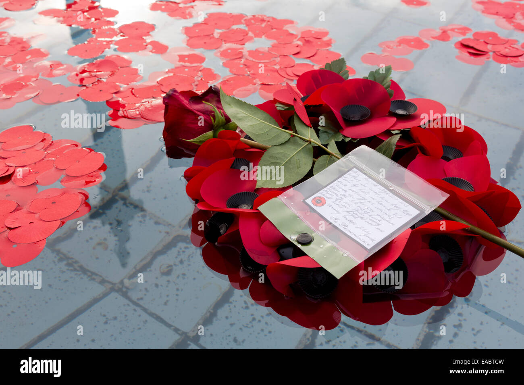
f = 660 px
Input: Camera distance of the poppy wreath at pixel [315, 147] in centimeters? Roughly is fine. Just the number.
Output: 83
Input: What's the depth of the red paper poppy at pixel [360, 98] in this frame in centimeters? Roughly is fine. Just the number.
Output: 86
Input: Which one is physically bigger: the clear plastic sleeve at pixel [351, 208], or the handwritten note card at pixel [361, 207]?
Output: clear plastic sleeve
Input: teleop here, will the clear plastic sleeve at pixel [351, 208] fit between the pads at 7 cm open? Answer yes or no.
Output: no
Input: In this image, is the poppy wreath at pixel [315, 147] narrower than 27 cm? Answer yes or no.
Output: no
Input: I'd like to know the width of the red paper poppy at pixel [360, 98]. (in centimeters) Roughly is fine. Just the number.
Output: 10
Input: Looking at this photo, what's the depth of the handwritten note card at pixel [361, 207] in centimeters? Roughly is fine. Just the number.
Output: 76
